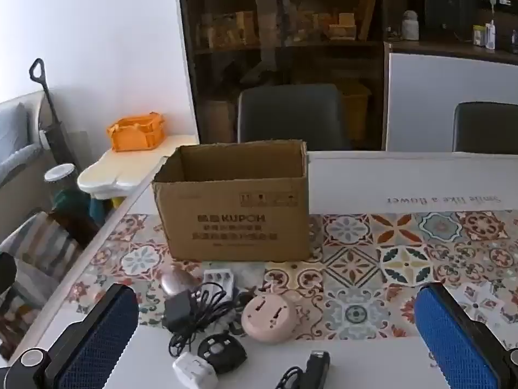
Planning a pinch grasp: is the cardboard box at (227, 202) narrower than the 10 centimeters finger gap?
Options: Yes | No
No
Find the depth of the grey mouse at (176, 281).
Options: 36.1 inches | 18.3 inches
18.3 inches
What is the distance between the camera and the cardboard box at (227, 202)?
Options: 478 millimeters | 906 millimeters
478 millimeters
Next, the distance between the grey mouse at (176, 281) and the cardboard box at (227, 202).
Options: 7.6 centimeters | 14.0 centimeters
14.0 centimeters
